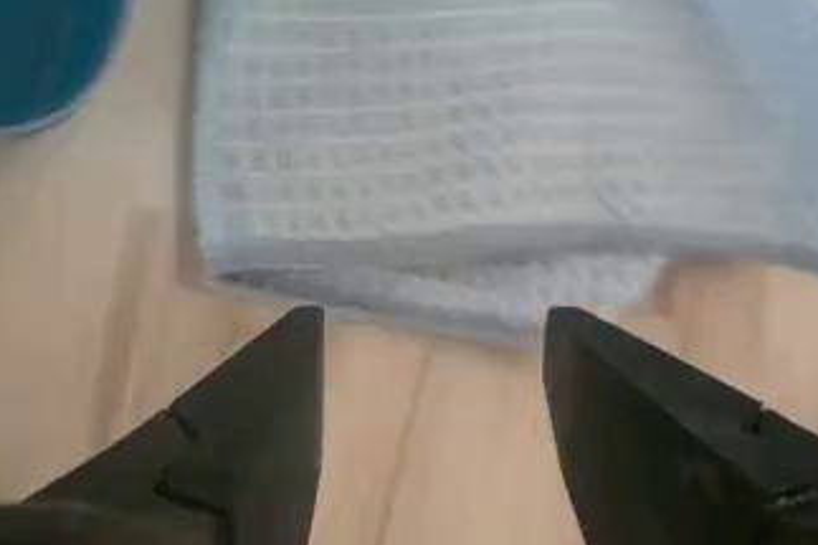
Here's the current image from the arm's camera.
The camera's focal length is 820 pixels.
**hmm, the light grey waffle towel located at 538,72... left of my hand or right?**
right

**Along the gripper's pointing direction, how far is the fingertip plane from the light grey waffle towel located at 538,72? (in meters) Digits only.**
0.127

